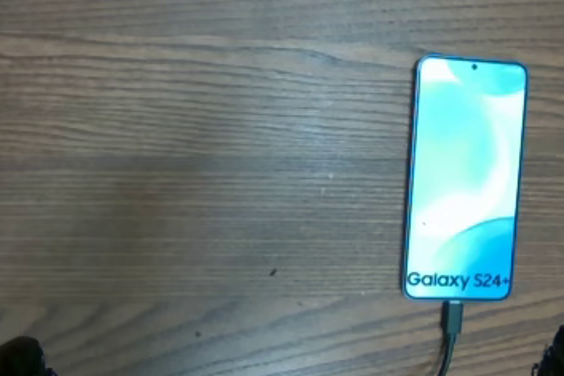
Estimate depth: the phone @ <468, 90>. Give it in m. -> That's 0.334 m.
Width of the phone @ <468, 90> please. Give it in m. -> Somewhere near 0.075 m.
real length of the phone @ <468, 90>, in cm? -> It measures roughly 15.7 cm.
